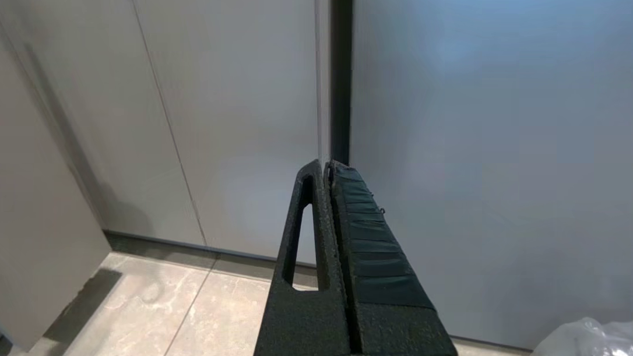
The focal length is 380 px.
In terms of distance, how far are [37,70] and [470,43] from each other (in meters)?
0.825

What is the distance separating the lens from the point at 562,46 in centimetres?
46.6

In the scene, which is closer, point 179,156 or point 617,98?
point 617,98

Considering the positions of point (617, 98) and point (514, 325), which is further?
point (514, 325)

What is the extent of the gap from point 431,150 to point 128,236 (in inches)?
37.24

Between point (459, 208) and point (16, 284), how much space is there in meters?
0.843

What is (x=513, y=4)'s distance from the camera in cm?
45.0

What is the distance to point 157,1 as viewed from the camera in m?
0.613

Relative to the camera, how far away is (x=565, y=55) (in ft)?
1.545

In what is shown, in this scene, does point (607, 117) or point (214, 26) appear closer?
point (607, 117)

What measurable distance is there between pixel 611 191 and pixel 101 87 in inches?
36.08

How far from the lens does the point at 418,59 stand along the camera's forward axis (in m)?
0.510

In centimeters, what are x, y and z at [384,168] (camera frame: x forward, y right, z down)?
(62.6, 11.1, -1.8)

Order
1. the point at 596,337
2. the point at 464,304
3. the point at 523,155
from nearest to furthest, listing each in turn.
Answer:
the point at 523,155
the point at 596,337
the point at 464,304

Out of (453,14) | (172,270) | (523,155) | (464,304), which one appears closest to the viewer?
(453,14)

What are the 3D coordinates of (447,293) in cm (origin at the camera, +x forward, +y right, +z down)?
(78.1, 27.0, 23.8)

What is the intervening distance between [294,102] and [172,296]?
2.120 ft

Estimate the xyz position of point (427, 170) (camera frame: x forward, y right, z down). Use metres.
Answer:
(0.611, 0.177, -0.013)

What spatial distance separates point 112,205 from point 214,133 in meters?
0.443

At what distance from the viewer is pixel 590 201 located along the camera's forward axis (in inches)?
22.94

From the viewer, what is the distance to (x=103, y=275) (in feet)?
3.388

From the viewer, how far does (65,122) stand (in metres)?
0.825

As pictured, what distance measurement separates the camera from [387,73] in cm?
53.0
